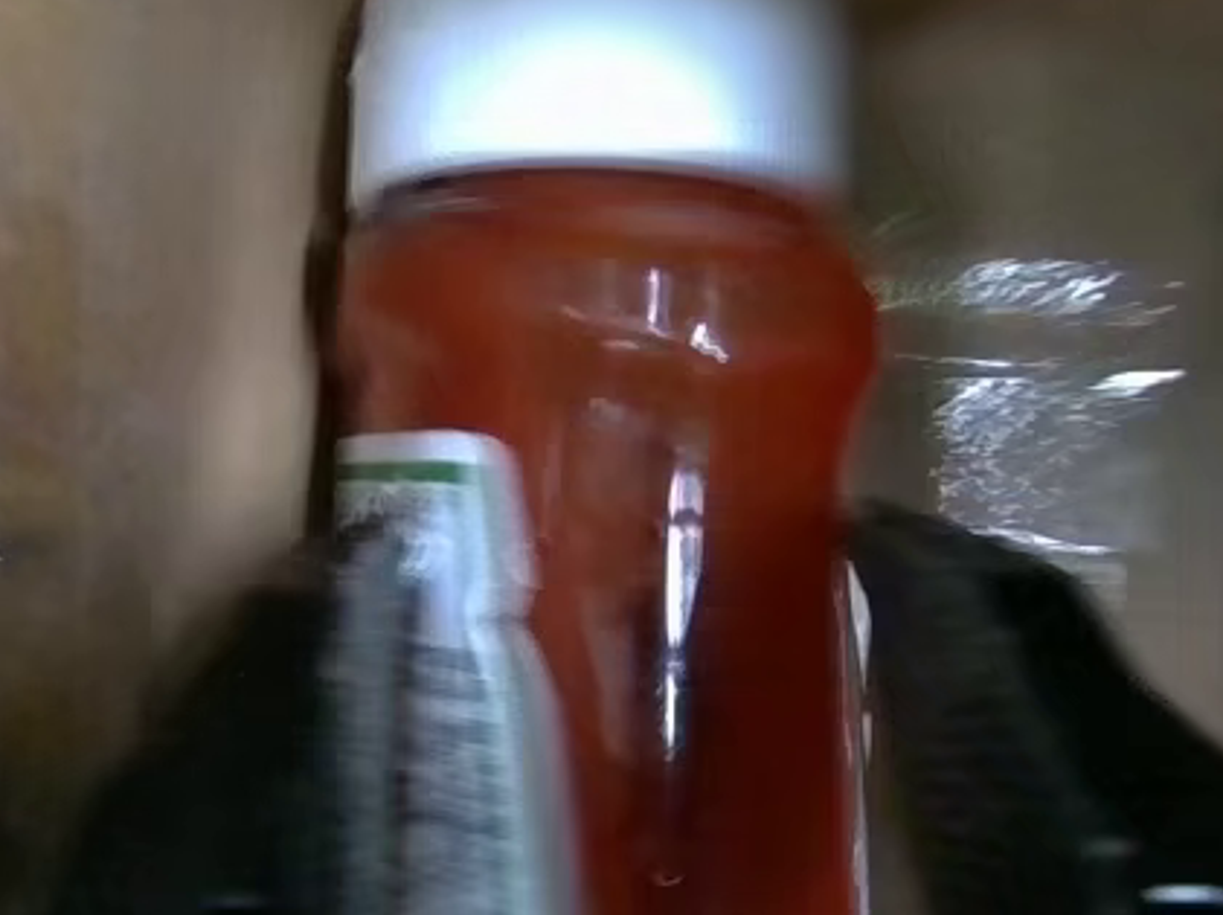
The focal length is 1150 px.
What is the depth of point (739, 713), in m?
0.096
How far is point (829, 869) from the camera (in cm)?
9.7
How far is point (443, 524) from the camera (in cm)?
9.6
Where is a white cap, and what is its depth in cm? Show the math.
Pixel: (596, 27)
Opposite edges: (356, 45), (841, 30)
Apparent size = √((841 - 356)² + (45 - 30)²) = 485 px
True size ≈ 4.3 cm
Depth = focal length × true size / apparent size = 1150 × 4.3 / 485 = 10.2 cm
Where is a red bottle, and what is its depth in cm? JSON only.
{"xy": [596, 623], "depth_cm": 9.5}
